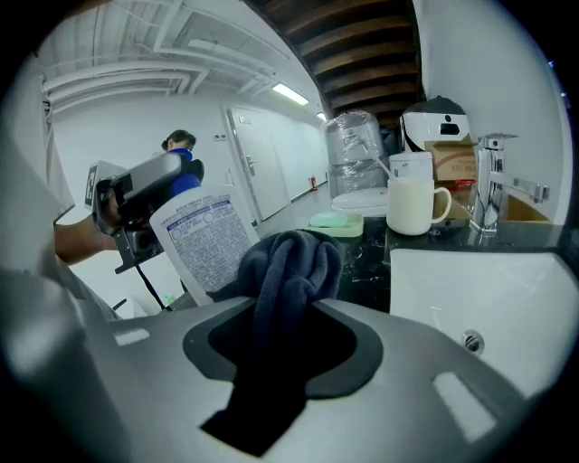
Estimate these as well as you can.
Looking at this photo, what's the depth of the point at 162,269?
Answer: roughly 1232 mm
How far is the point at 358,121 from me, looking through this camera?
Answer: roughly 865 mm
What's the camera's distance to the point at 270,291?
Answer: roughly 87 mm
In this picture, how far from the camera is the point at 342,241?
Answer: roughly 242 mm
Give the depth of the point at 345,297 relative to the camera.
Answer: roughly 142 mm
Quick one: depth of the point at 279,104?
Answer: roughly 2572 mm
